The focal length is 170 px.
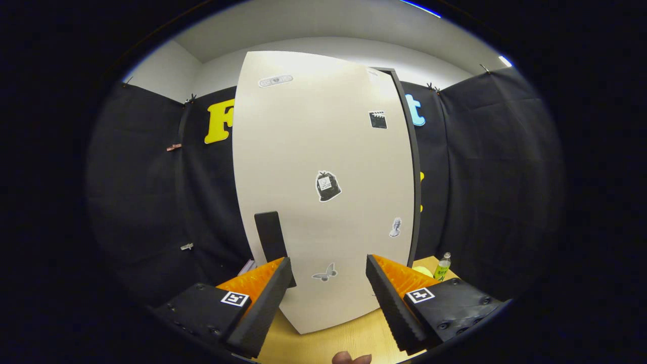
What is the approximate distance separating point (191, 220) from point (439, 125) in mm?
1624

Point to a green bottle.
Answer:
(443, 266)

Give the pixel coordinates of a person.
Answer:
(347, 360)

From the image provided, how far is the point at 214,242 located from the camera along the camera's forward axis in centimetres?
69.9

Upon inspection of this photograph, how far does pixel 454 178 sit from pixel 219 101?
1.541 meters

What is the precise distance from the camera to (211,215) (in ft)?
2.300

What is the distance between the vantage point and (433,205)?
875mm

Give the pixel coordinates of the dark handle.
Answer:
(270, 237)

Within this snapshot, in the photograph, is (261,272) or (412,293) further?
(261,272)

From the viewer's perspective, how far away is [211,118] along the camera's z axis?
2.286 feet

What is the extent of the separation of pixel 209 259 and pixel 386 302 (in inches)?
39.93

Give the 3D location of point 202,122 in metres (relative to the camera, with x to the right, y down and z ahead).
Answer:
(-0.730, -0.448, 0.691)

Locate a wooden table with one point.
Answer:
(333,338)

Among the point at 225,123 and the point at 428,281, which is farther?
the point at 225,123

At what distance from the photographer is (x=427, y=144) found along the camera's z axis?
83.6 centimetres

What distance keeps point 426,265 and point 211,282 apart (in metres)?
1.249

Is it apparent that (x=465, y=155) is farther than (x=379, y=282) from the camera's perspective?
Yes

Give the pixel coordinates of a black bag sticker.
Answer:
(327, 186)

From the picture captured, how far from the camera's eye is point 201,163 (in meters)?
0.707

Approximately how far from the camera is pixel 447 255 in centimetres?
46.5

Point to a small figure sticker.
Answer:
(395,227)

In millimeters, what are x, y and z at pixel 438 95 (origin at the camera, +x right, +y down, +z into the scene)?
(787, -758, 785)

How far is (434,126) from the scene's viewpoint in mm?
818
